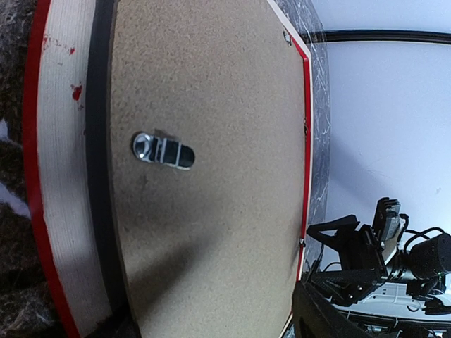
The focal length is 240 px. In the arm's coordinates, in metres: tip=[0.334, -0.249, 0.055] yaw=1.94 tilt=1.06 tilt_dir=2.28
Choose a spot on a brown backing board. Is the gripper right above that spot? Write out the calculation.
Brown backing board: at (207, 73)
Spot straight below the gripper: (177, 280)
Gap right in the picture ≈ 0.031 m
Gap up in the picture ≈ 0.100 m
Picture right, in the arm's axes = (cos(yaw), sin(yaw)) = (cos(1.94), sin(1.94)) = (-0.361, 0.933)
Picture up, in the arm's axes = (-sin(yaw), cos(yaw)) = (-0.933, -0.361)
Move = gap right * picture right + gap up * picture up = 0.031 * (-0.361, 0.933) + 0.100 * (-0.933, -0.361) = (-0.104, -0.007) m
New position = tip + move = (0.334, -0.249) + (-0.104, -0.007) = (0.230, -0.256) m
Length of the move = sqrt((-0.104)^2 + (-0.007)^2) = 0.104 m
Lined up (within 0.02 m)? 0.104 >= 0.02, so no
